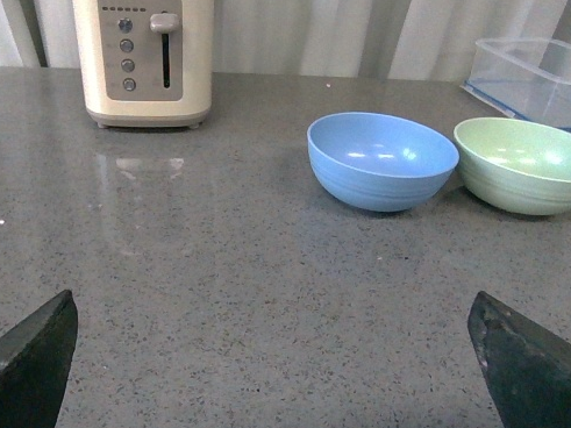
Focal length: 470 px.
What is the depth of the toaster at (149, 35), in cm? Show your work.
Real span ≈ 14.4 cm
Edge pixels: (77, 36), (211, 35)
Span in pixels = √((211 − 77)² + (36 − 35)²) = 134 px
Depth = focal length × real span ÷ span in pixels = 470 × 14.4 ÷ 134 = 50.5 cm
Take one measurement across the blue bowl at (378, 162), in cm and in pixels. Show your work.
Real span ≈ 11.6 cm
Edge pixels: (308, 148), (448, 176)
Span in pixels = √((448 − 308)² + (176 − 148)²) = 143 px
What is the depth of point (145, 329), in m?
0.298
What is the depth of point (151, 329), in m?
0.298
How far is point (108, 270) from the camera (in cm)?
34.5
